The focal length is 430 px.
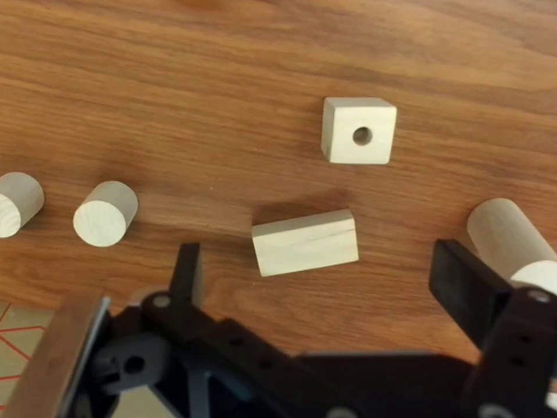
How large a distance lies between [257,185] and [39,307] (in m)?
0.181

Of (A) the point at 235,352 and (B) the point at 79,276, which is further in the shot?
(B) the point at 79,276

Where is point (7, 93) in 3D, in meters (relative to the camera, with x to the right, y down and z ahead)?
(-0.152, -0.065, 0.228)

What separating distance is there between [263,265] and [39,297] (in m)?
0.162

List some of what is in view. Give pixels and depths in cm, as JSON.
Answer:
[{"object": "tall cylinder", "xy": [508, 244], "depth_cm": 23.9}]

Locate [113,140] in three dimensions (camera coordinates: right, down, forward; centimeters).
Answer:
(-9.7, -4.0, 24.3)

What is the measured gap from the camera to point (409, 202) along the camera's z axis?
0.888 feet

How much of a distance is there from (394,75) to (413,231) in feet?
0.327

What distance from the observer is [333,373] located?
0.295ft

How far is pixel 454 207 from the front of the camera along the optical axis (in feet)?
0.899

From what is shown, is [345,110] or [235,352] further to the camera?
[345,110]

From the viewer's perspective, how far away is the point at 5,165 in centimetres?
24.5

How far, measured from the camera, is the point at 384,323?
0.310 metres

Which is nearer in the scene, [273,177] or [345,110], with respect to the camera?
[345,110]

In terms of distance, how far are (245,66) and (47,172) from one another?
0.135m

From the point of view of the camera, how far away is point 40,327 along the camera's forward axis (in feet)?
0.963

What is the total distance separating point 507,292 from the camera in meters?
0.122

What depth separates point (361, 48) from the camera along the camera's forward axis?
0.760 feet
